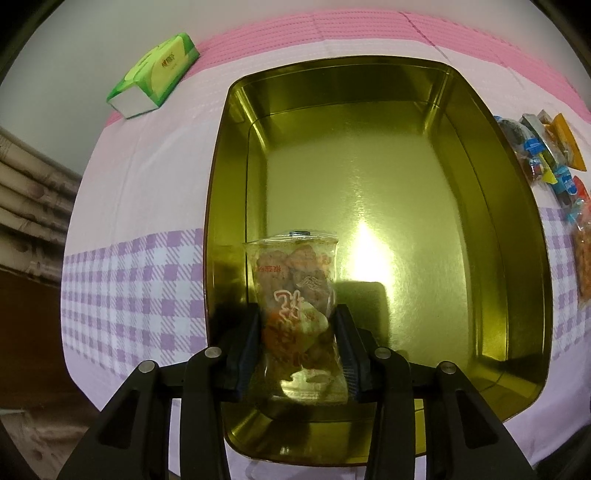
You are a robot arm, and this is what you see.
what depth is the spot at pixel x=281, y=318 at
10.4 centimetres
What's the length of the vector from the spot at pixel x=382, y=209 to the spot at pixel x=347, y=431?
14.2 centimetres
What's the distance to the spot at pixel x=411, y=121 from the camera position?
14.4 centimetres
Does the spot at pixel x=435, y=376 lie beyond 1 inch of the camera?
yes
